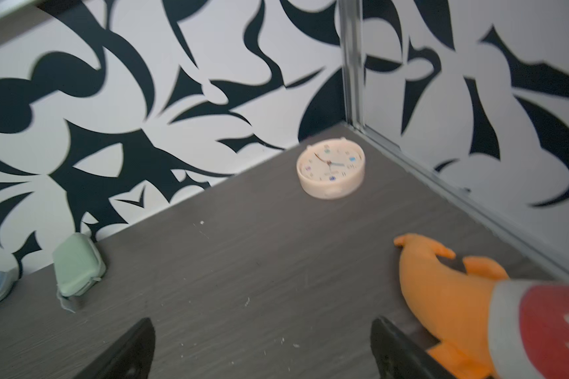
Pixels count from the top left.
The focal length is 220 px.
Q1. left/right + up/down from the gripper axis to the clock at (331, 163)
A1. Move the gripper 114 millimetres right and 44 millimetres down.

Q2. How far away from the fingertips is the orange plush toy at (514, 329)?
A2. About 193 millimetres straight-line.

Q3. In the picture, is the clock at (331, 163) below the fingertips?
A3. No.

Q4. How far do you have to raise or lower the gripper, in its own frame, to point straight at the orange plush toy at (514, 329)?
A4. Move 63 millimetres down.

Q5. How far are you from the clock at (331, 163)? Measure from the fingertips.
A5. Looks like 369 millimetres.

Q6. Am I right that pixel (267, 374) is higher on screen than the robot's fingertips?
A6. No.

